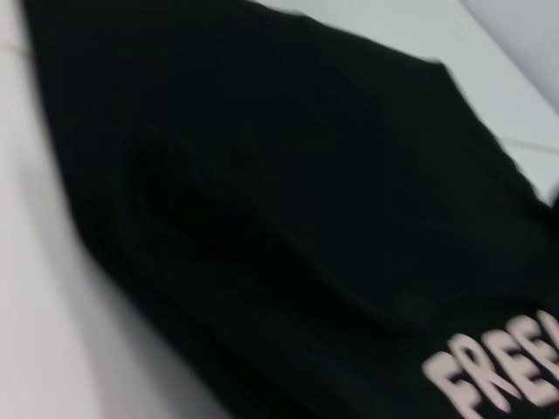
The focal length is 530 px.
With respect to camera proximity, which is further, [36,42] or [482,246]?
[482,246]

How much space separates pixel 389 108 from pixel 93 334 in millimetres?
362

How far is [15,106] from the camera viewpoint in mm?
274

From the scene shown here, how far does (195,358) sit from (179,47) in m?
0.24

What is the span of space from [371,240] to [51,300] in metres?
0.21

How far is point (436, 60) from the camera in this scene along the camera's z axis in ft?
2.16

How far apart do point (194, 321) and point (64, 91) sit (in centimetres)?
15.0

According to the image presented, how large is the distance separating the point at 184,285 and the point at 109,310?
34 millimetres

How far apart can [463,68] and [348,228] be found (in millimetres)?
499

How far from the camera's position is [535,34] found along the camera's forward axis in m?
0.92

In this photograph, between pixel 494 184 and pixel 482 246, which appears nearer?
pixel 482 246

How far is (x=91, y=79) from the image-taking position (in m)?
0.31

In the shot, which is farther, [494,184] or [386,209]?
[494,184]

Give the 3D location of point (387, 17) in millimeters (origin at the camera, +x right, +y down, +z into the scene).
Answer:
(151, -261, 714)

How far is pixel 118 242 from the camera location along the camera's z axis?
245 mm

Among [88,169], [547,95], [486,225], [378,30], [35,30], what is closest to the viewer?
[88,169]

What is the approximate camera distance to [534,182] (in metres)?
0.62

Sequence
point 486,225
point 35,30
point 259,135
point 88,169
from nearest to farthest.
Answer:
point 88,169 < point 35,30 < point 259,135 < point 486,225

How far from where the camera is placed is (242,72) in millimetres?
406

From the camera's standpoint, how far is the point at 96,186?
0.26m

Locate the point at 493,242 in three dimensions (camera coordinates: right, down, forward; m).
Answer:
(0.181, 0.024, 0.441)

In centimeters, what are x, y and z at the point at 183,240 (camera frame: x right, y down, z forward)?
(-4.5, 1.4, 26.9)

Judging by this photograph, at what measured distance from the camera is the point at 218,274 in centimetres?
26.3
